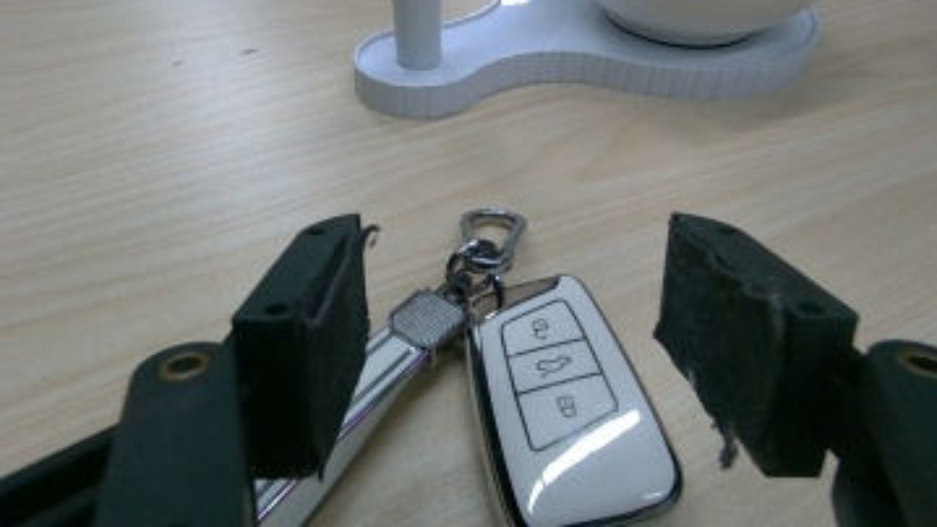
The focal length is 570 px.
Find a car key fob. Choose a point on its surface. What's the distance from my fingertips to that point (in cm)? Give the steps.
Where the fingertips would meet: at (518, 251), depth: about 11.4 cm
Car key fob: at (578, 455), depth: about 12.2 cm
Ahead = object depth - fingertip depth = 12.2 - 11.4 = 0.8 cm
Right of the fingertips: about 1.4 cm
Down from the fingertips: about 4.5 cm
Total distance = sqrt(ahead^2 + right^2 + down^2) = sqrt(0.8^2 + 1.4^2 + 4.5^2) = 4.8 cm
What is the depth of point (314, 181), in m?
0.209
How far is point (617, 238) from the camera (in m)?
0.193
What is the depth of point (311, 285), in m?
0.077
